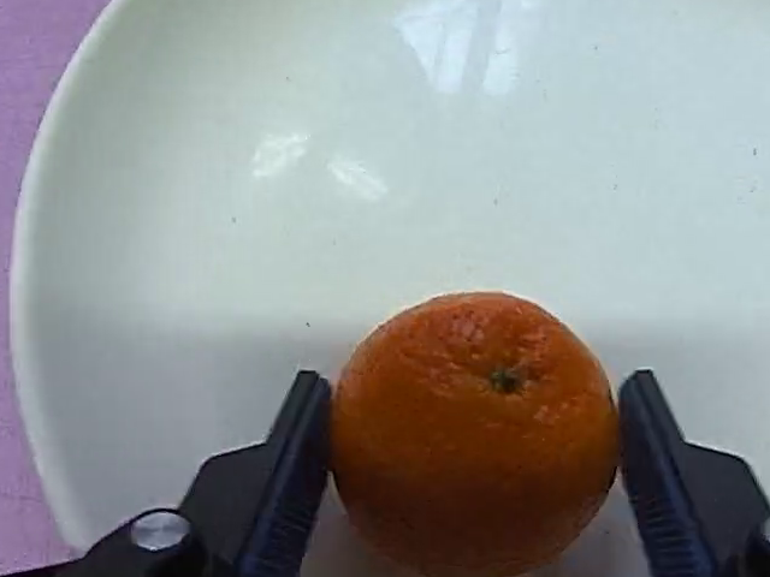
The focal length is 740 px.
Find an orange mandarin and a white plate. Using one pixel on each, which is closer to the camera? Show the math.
Orange mandarin: pixel (475, 435), depth ≈ 9.3 cm
White plate: pixel (605, 93), depth ≈ 18.3 cm
Compare the depths: 9.3 < 18.3
Closer: orange mandarin
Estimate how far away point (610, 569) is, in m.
0.122
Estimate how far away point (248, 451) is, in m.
0.095
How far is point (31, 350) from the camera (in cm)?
10.3
